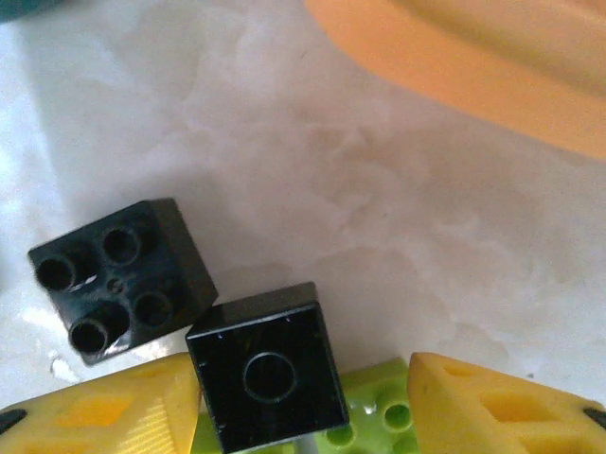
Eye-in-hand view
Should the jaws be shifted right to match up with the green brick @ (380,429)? yes
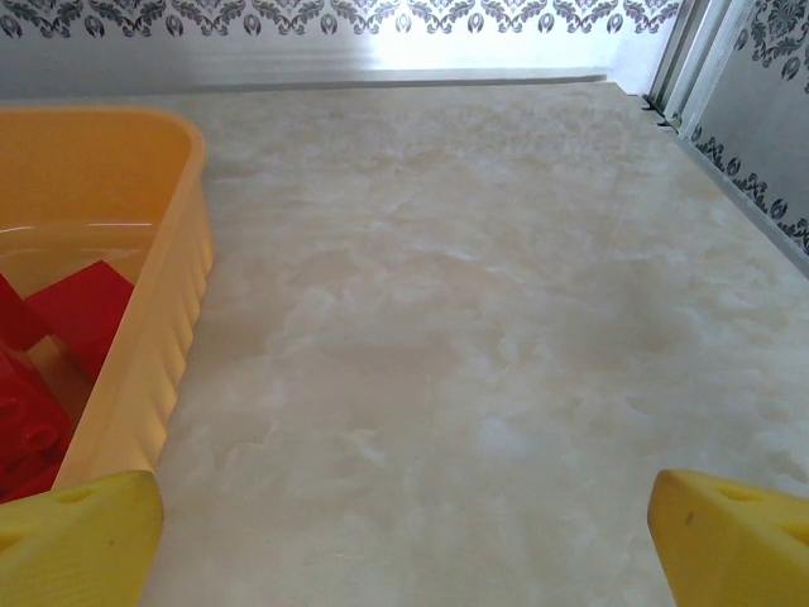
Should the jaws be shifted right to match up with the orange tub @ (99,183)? no
